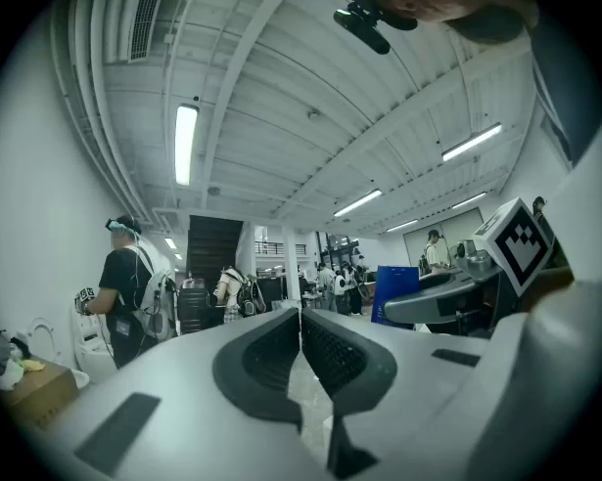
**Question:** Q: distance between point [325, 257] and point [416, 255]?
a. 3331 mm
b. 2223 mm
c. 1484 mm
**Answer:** a.

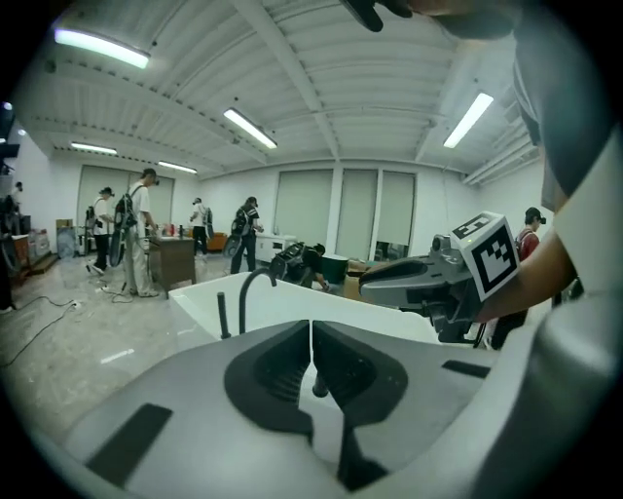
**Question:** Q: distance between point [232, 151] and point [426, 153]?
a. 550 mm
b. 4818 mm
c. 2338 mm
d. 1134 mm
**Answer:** b.

